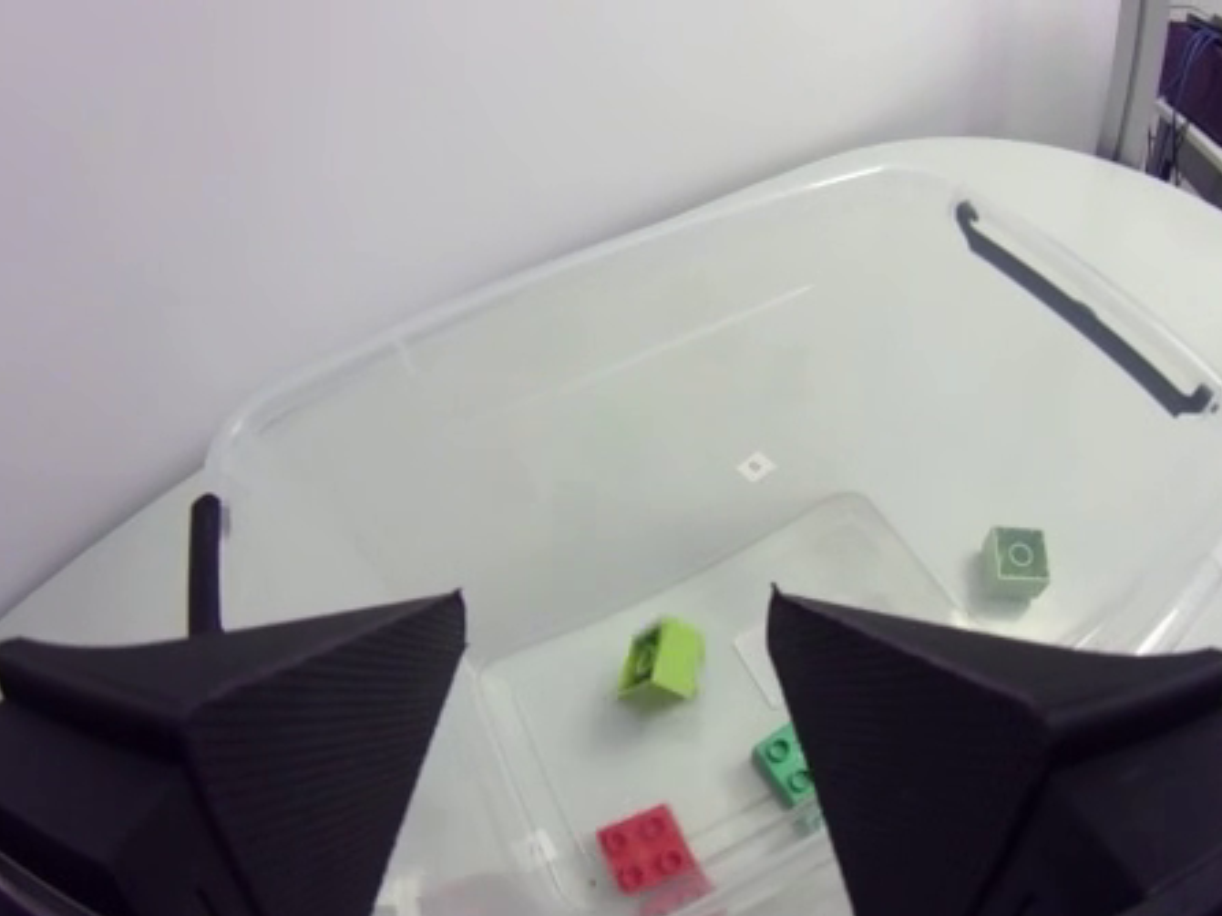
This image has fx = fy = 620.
For my lab report, what is the width of the lime brick seen at (660, 660)?
a: 5.2cm b: 7.9cm c: 3.5cm
Answer: c: 3.5cm
The red brick seen at (652, 849) — depth?
a: 37.1cm b: 11.4cm c: 20.6cm d: 66.9cm
Answer: c: 20.6cm
